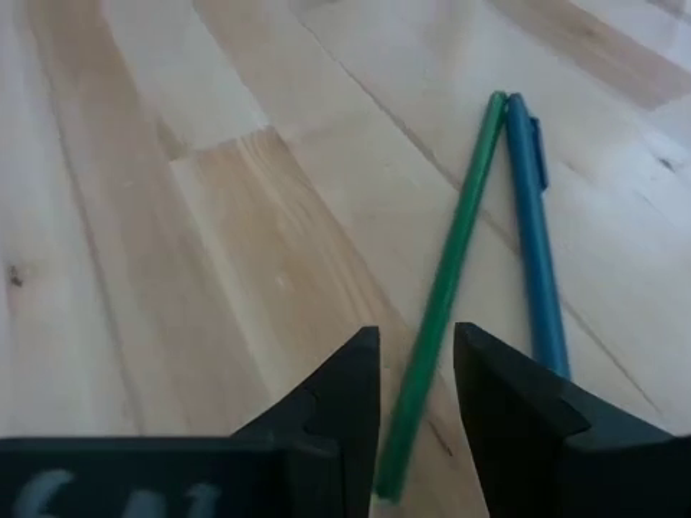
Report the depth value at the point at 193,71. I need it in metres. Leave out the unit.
0.224
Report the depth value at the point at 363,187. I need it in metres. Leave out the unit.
0.172
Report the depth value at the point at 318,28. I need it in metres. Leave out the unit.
0.241
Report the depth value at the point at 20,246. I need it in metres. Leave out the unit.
0.166
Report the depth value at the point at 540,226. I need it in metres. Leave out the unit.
0.152
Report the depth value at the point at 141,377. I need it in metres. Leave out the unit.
0.134
